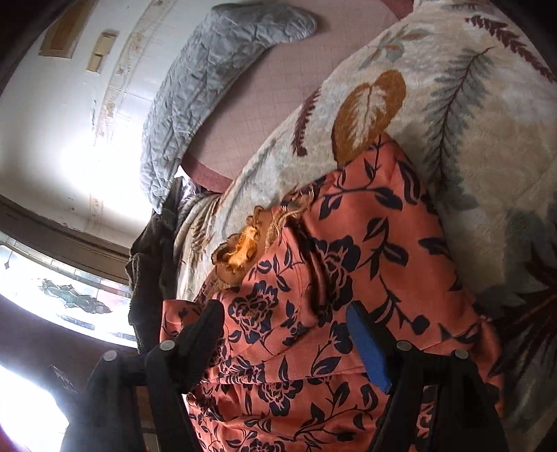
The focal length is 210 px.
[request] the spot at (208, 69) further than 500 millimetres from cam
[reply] No.
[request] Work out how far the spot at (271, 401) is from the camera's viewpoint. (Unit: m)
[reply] The depth is 0.187 metres.
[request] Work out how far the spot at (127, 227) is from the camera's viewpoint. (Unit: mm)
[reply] Its depth is about 1074 millimetres.
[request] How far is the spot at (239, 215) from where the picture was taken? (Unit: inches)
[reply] That's 15.9 inches.
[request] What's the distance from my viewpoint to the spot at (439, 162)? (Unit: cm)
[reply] Around 13.7 centimetres.
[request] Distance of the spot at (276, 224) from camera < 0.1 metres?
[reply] No.
